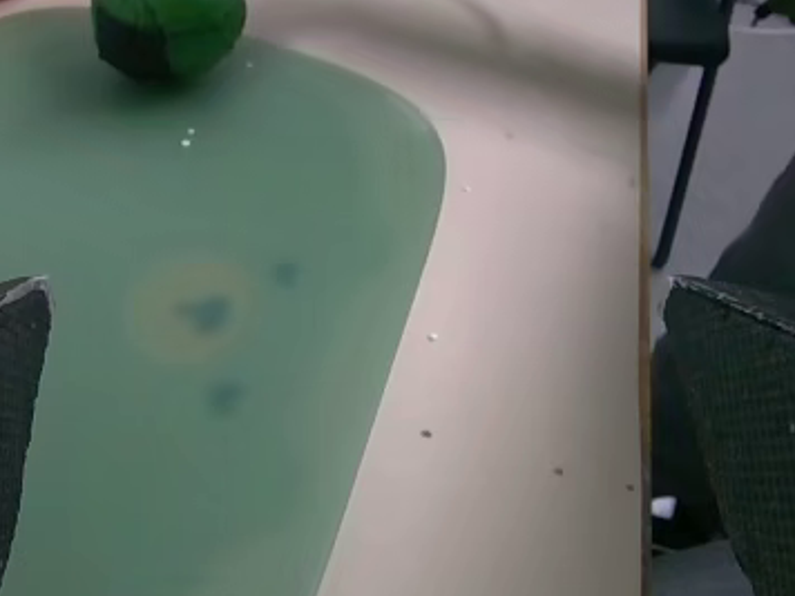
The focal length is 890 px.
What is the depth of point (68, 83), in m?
0.343
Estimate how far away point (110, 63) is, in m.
0.330
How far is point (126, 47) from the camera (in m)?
0.321
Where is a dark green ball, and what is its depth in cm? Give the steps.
Location: (168, 12)
Endpoints: (92, 10), (244, 10)
Size in pixels = 244 - 92 = 152 px
Actual size: about 5.5 cm
Depth = focal length * actual size / size in pixels = 890 * 5.5 / 152 = 32.2 cm
